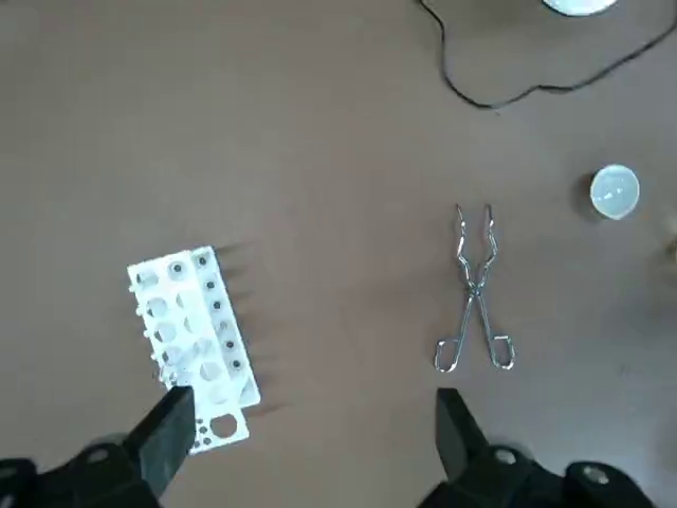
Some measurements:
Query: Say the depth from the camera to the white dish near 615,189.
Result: The distance from the camera to the white dish near 615,189 is 20.8 inches.
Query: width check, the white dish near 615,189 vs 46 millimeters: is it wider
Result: yes
